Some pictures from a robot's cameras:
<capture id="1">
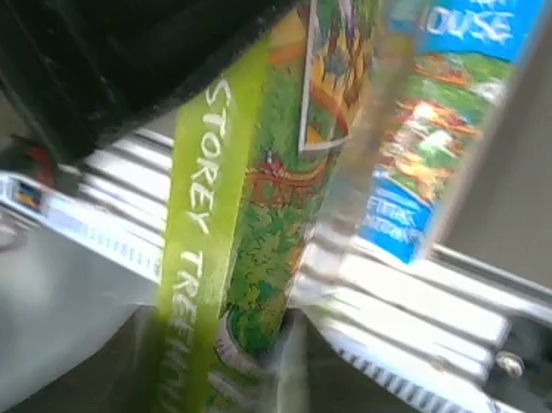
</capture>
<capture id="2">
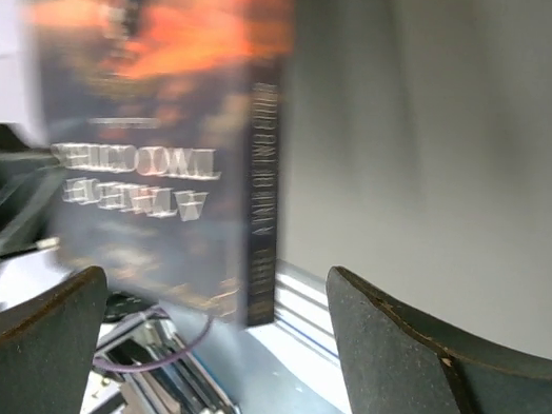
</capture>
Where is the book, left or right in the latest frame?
Left.
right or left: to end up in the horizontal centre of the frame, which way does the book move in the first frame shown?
Left.
